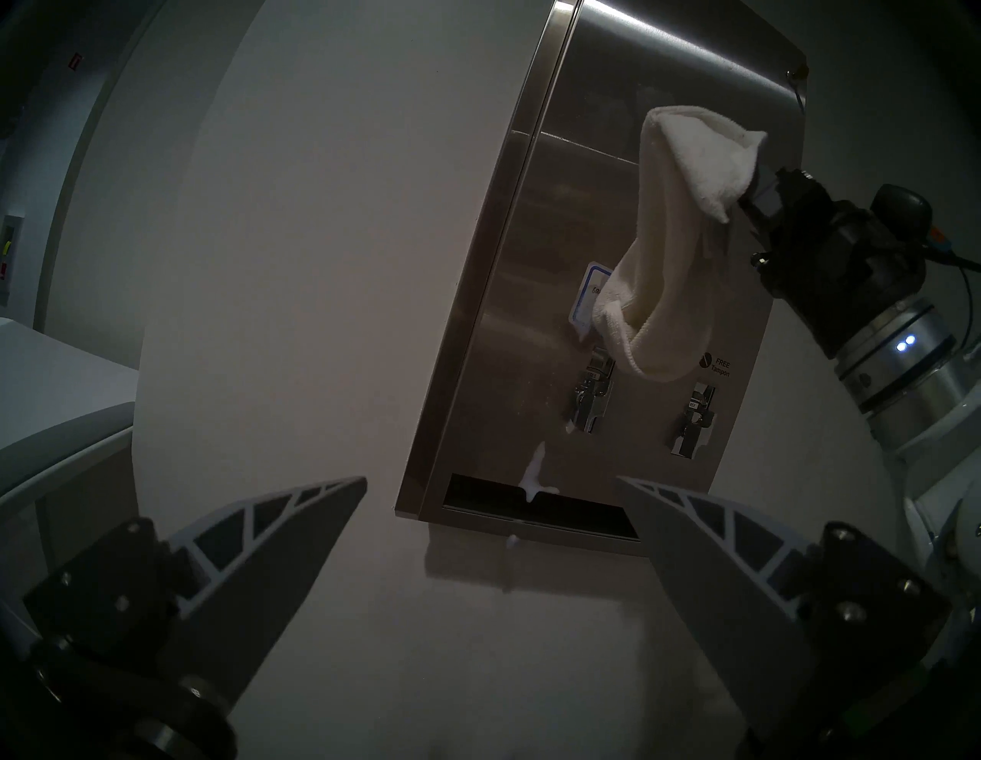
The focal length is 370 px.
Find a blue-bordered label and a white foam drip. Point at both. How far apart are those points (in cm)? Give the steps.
Blue-bordered label: pixel (586, 292), depth ≈ 32.7 cm
White foam drip: pixel (536, 473), depth ≈ 34.8 cm
Offset across the image ≈ 17.1 cm
Depth offset = 34.8 - 32.7 = 2.1 cm
Straight-line distance = √(offset across the image² + depth offset²) = √(17.1² + 2.1²) = 17.2 cm
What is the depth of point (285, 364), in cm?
37.7
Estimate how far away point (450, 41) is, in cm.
34.4
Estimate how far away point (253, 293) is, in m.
0.361
